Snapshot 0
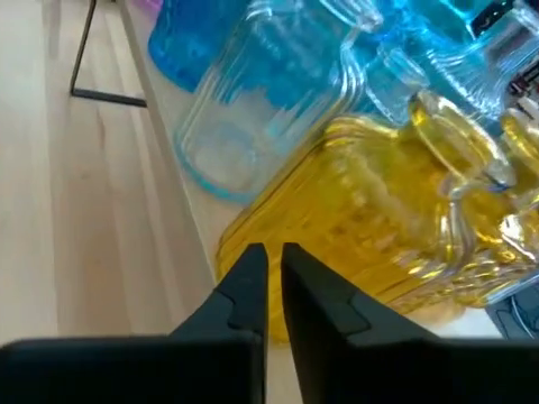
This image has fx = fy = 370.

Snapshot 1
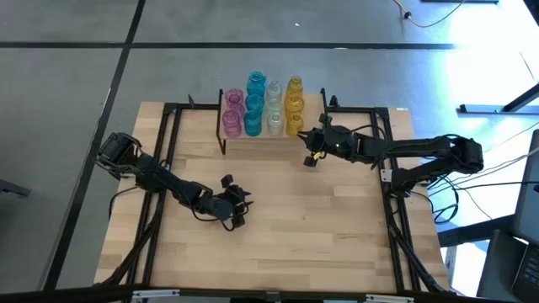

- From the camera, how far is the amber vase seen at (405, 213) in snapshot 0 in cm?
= 10.7
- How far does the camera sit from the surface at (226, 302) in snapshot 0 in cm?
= 6.9
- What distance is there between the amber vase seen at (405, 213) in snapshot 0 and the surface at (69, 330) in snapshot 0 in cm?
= 22.7
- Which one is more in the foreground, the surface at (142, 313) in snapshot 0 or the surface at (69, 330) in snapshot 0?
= surface at (69, 330) in snapshot 0
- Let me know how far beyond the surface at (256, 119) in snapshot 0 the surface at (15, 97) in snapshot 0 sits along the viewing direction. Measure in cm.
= 15.6
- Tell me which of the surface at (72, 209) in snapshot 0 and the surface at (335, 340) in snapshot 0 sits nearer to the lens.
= surface at (335, 340) in snapshot 0
